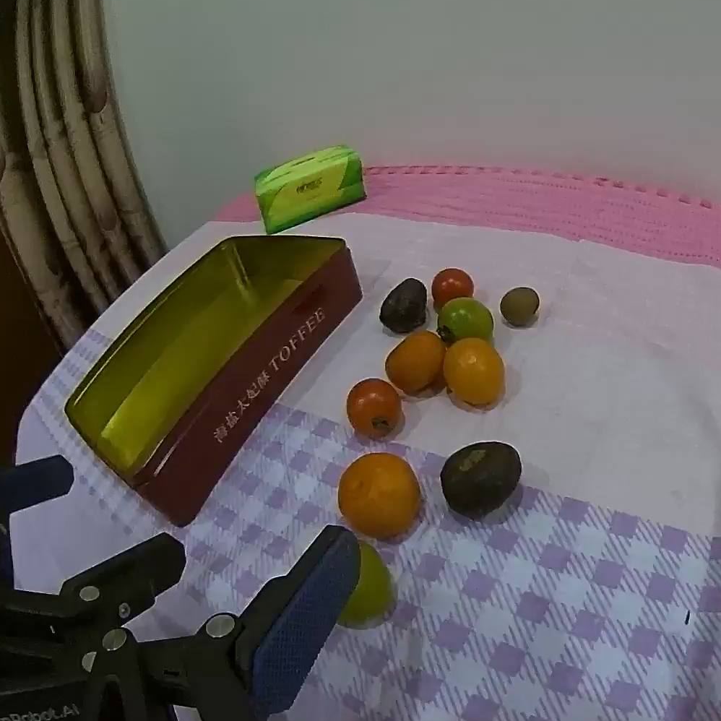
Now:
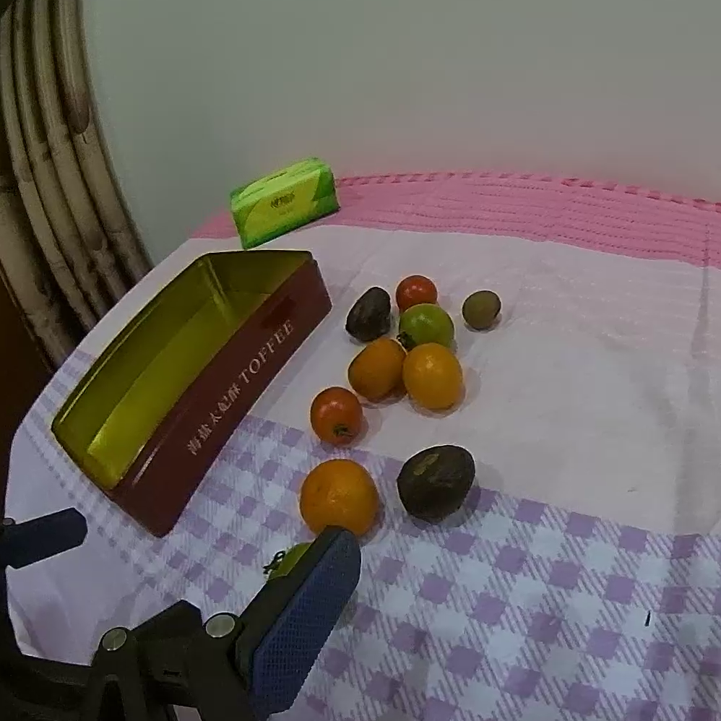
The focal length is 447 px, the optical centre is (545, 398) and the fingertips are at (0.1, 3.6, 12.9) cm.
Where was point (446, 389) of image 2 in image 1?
[489, 384]
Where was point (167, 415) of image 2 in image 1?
[195, 401]
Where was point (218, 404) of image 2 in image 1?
[247, 391]
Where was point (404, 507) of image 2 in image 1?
[447, 503]
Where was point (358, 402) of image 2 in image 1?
[397, 394]
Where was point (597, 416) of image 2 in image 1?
[639, 418]
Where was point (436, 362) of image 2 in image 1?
[479, 357]
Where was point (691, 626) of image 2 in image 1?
out of view
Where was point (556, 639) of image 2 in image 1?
[600, 636]
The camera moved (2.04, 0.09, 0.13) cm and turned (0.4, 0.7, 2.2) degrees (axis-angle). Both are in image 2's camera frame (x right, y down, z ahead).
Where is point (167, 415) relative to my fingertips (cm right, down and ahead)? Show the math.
Match in image 1: (195, 401)
Lens distortion: too large to triangulate
Depth by eye ~ 18.5 cm
Right of the camera ~ -21.3 cm
Down from the camera ~ 0.9 cm
From the fingertips = (right, down, depth) - fingertips = (-21.3, 0.9, 18.5) - (0.1, 3.6, 12.9) = (-21.4, -2.7, 5.6) cm
Between the fingers? no
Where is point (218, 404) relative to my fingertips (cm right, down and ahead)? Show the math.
Match in image 1: (247, 391)
Lens distortion: too large to triangulate
Depth by eye ~ 22.4 cm
Right of the camera ~ -20.4 cm
Down from the camera ~ 0.4 cm
From the fingertips = (right, down, depth) - fingertips = (-20.4, 0.4, 22.4) - (0.1, 3.6, 12.9) = (-20.5, -3.2, 9.5) cm
Between the fingers? no
